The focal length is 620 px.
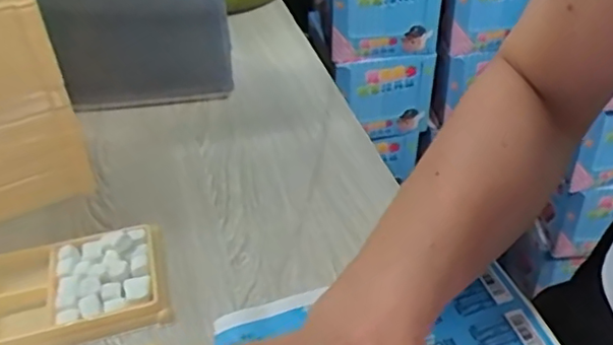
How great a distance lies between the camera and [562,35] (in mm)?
310

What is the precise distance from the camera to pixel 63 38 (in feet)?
1.569

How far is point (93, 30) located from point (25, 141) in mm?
111

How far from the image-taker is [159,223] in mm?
426

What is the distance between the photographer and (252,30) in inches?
25.50

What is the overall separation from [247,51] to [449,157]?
33.6 cm

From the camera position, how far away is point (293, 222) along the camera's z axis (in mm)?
421

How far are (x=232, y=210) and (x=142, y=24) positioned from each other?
167 mm

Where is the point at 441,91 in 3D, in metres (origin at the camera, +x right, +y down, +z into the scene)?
(0.197, -0.118, 0.893)

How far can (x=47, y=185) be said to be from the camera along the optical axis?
1.446 ft

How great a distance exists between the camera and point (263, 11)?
0.678 meters

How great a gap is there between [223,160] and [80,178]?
9.9 centimetres

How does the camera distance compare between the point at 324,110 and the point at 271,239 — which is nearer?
the point at 271,239

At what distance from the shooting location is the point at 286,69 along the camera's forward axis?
59.0 cm

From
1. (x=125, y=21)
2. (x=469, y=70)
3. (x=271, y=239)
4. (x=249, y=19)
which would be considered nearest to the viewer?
(x=271, y=239)

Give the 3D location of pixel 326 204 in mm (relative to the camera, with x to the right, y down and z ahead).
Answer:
(15, 22, 434)

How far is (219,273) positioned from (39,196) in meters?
0.144

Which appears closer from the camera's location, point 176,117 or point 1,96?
point 1,96

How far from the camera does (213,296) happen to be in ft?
1.241

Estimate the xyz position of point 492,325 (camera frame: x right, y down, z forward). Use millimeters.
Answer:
(104, 85, 343)

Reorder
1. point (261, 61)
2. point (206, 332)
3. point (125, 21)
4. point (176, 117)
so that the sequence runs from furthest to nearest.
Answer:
point (261, 61)
point (176, 117)
point (125, 21)
point (206, 332)

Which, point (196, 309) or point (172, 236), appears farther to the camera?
point (172, 236)

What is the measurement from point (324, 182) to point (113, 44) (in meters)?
0.197
